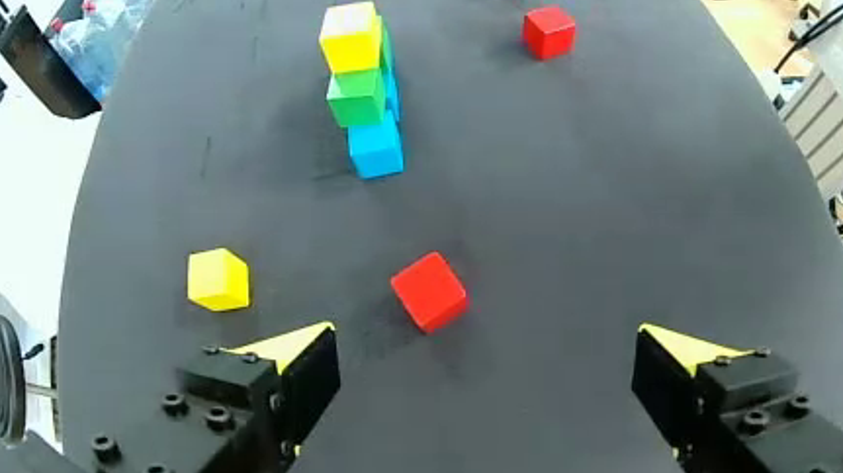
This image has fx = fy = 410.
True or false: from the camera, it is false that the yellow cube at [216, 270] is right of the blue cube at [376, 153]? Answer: True
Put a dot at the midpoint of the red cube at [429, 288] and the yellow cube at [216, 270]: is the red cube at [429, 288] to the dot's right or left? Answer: Right
